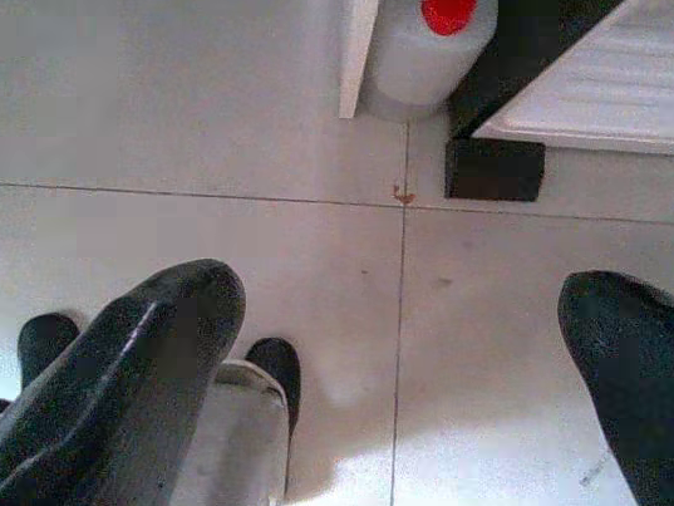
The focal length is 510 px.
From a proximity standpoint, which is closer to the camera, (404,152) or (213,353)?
(213,353)

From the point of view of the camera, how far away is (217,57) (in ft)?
1.98

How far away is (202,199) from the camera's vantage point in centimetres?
61.0

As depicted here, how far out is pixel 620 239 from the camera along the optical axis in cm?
63.9

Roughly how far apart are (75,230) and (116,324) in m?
0.60

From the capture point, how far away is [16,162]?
0.59 m

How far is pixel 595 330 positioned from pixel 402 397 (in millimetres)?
557

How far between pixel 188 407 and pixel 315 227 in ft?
1.77

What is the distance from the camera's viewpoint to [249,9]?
60.9 cm

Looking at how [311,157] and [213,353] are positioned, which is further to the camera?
[311,157]

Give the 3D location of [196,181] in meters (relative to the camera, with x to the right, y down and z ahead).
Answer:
(-0.168, -0.086, 0.606)

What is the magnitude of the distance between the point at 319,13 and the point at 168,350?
0.64 meters

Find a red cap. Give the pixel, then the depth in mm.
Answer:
(433, 24), 403 mm

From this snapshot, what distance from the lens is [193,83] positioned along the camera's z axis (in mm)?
602

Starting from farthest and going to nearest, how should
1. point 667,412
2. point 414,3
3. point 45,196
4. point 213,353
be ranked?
point 45,196 > point 414,3 > point 213,353 > point 667,412

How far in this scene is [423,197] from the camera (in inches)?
24.49

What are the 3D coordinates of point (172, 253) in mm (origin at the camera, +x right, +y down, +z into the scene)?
(-197, -1, 611)

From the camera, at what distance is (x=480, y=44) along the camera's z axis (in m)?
0.43
